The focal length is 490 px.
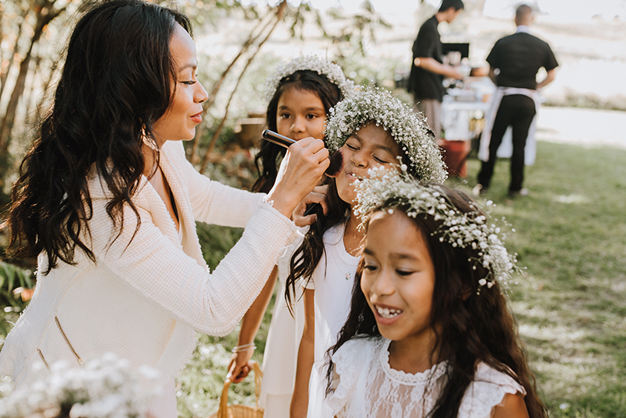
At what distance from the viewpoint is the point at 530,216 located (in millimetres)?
5731

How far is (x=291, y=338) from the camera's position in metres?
2.24

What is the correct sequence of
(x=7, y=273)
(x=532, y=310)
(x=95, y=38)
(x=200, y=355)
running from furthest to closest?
(x=532, y=310)
(x=200, y=355)
(x=7, y=273)
(x=95, y=38)

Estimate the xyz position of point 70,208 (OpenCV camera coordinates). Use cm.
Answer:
(-66, 0, 136)

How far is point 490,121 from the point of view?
6.58 meters

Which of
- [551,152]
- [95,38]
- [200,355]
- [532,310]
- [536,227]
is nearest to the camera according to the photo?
[95,38]

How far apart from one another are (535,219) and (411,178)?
4820mm

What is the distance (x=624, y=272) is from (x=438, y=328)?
12.8 ft

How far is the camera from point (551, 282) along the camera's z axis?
13.9ft

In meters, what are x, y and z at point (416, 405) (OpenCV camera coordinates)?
(0.27, 0.52, 1.30)

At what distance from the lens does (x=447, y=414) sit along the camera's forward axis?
1.23 m

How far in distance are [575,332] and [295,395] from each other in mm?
2457

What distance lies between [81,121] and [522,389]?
1384 millimetres

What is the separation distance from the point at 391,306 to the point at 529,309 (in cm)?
296

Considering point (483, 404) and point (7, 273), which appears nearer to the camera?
point (483, 404)

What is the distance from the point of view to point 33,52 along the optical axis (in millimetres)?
6444

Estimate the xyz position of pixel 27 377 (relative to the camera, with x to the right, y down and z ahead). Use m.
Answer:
(-0.83, 0.49, 1.45)

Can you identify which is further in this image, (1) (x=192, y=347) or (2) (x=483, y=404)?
(1) (x=192, y=347)

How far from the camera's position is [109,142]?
1.40 m

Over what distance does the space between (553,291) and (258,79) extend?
6.36 m

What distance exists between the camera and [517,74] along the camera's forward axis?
6196 millimetres

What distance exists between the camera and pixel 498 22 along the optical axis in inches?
1036

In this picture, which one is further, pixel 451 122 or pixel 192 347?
pixel 451 122
